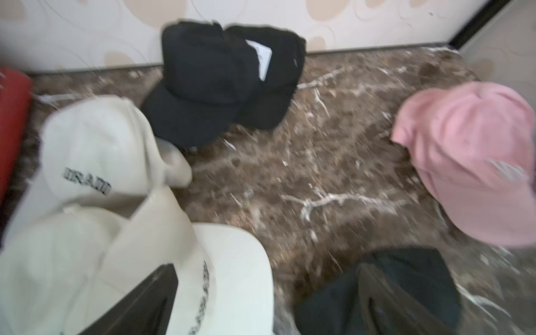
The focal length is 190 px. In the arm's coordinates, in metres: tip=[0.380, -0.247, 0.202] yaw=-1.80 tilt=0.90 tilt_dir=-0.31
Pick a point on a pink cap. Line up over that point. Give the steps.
Pink cap: at (464, 129)
Going straight down, the gripper lands at: (252, 263)
Offset right in the image ≈ 0.328 m
Offset up in the image ≈ 0.179 m
Image right, in the arm's axes = (cos(yaw), sin(yaw)) = (cos(-1.80), sin(-1.80)) = (-0.227, -0.974)
Image up, in the arm's axes = (-sin(yaw), cos(yaw)) = (0.974, -0.227)
Move = offset right * image right + offset up * image up = 0.328 * (-0.227, -0.974) + 0.179 * (0.974, -0.227) = (0.100, -0.360) m
Target = tip + move = (0.380, -0.247) + (0.100, -0.360) = (0.480, -0.607) m
Distance to move = sqrt(0.100^2 + (-0.360)^2) = 0.374 m
Lined up before moving (within 0.02 m)? 0.374 >= 0.02, so no
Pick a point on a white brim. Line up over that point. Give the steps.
White brim: at (235, 251)
Going straight down, the gripper lands at: (252, 263)
Offset right in the image ≈ -0.025 m
Offset up in the image ≈ 0.013 m
Image right, in the arm's axes = (cos(yaw), sin(yaw)) = (cos(-1.80), sin(-1.80)) = (-0.227, -0.974)
Image up, in the arm's axes = (-sin(yaw), cos(yaw)) = (0.974, -0.227)
Move = offset right * image right + offset up * image up = -0.025 * (-0.227, -0.974) + 0.013 * (0.974, -0.227) = (0.018, 0.021) m
Target = tip + move = (0.380, -0.247) + (0.018, 0.021) = (0.398, -0.226) m
Distance to move = sqrt(0.018^2 + 0.021^2) = 0.028 m
Lined up before moving (within 0.02 m)? 0.028 >= 0.02, so no
